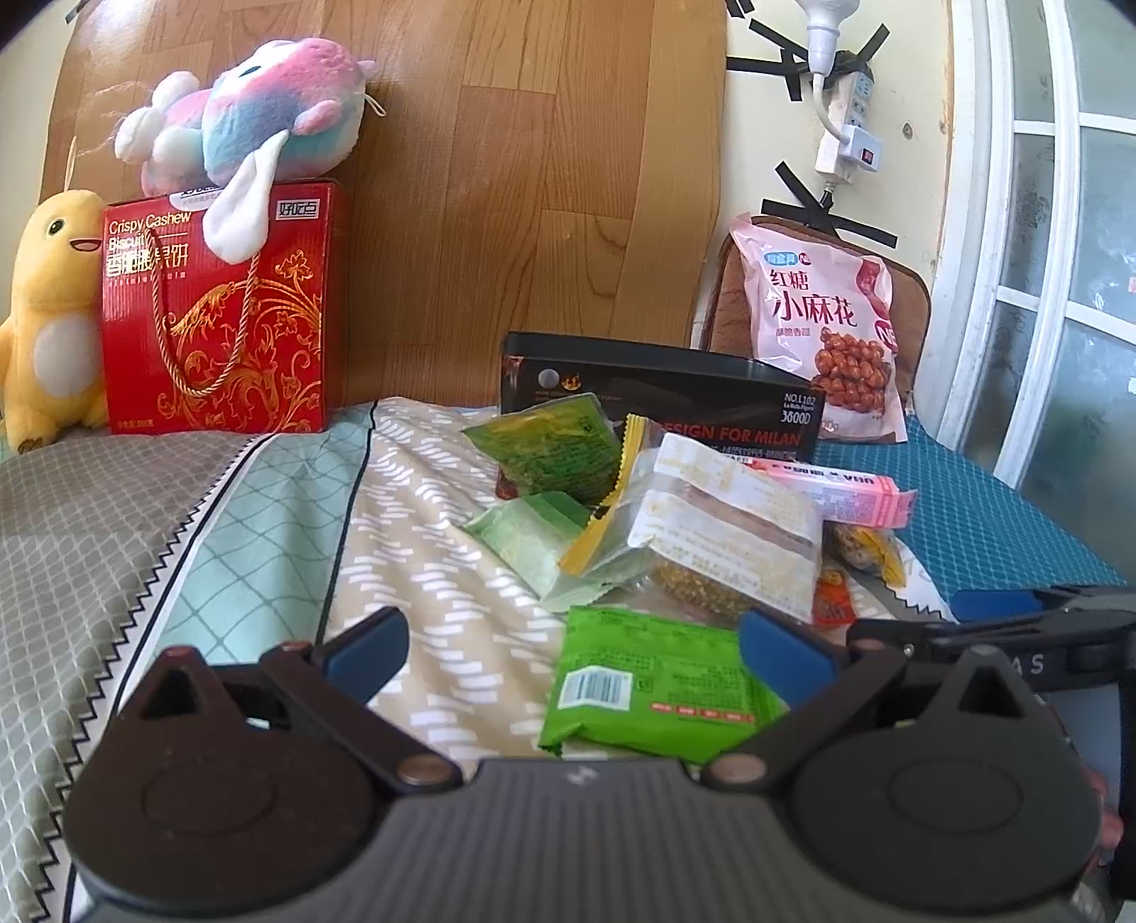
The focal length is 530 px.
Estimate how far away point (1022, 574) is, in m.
0.281
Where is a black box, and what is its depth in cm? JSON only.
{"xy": [739, 405], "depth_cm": 30.2}
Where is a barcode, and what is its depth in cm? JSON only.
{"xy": [601, 687], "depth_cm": 15.9}
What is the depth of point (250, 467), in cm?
28.5
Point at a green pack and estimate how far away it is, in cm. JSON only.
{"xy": [561, 444], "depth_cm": 25.4}
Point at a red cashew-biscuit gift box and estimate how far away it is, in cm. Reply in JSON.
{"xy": [206, 344], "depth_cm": 32.2}
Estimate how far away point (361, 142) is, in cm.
37.7
